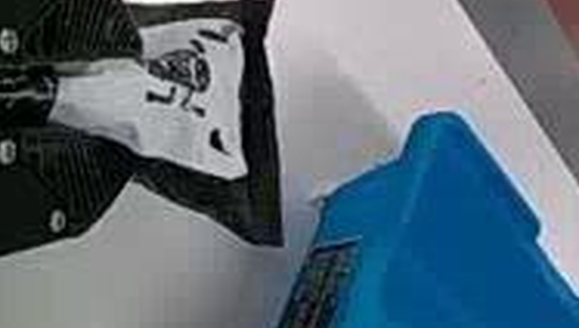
Please report the distance between the lens and the point at x=444, y=60. (in meters) Roughly is fine. Reply in plain English.
Answer: The camera is 0.45 meters from the point at x=444, y=60.
whether the point at x=168, y=286 is farther from the viewer than the point at x=540, y=78
Reply YES or NO.
Answer: NO
Measured from the camera, is the point at x=431, y=4 farther than the point at x=298, y=143? Reply YES or NO.
Answer: YES
How far is the point at x=552, y=298 from me, looking through this camera? (in meters) Roughly is fine. Reply in plain English.
Answer: About 0.39 meters from the camera.
What's the camera's distance to the point at x=444, y=270? (in meters) Roughly is fine. Reply in plain English.
Answer: I'd say 0.39 meters.
